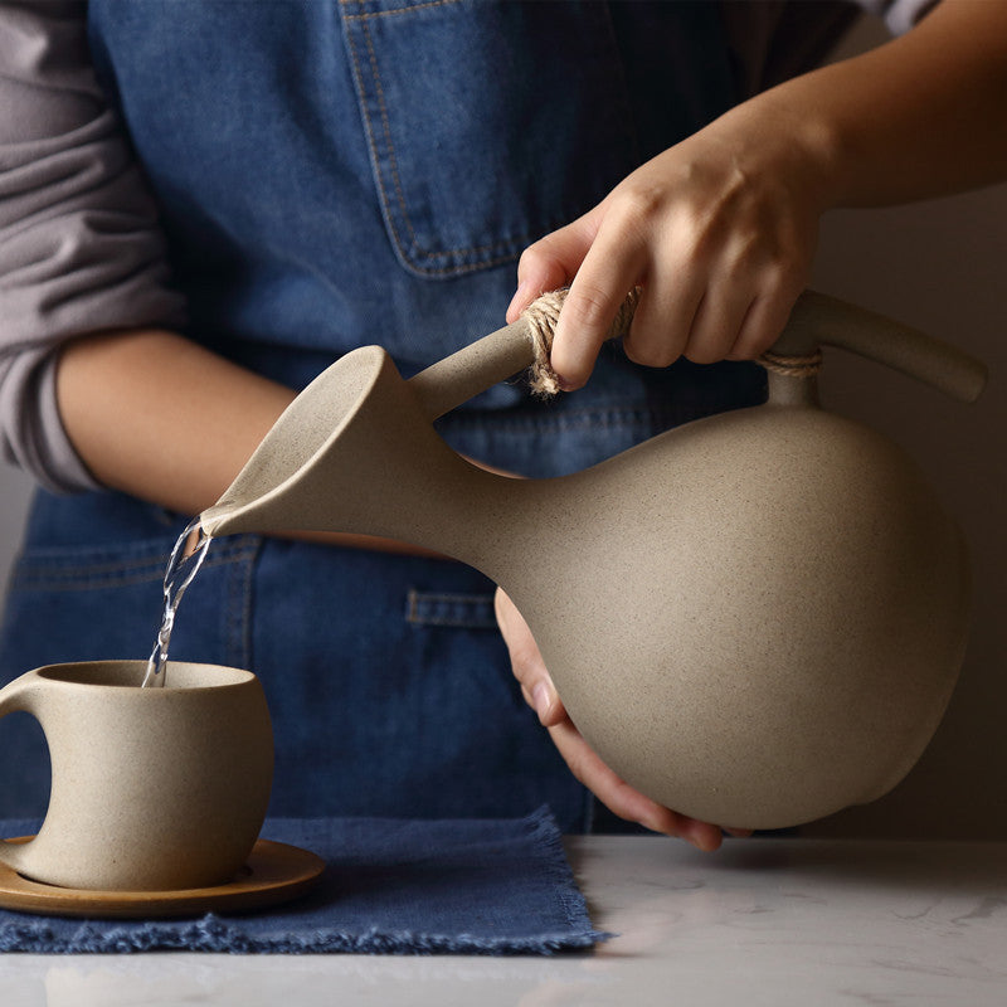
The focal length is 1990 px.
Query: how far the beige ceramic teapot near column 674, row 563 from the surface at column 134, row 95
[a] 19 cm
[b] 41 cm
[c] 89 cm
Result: b
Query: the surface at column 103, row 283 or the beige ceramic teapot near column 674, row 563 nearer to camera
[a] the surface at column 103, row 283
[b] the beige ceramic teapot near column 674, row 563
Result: b
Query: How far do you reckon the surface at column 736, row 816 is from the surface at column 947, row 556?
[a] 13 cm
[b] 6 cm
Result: a
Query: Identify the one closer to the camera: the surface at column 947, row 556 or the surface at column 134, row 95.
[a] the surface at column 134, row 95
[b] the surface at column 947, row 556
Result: b
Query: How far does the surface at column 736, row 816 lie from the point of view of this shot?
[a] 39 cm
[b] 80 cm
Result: b
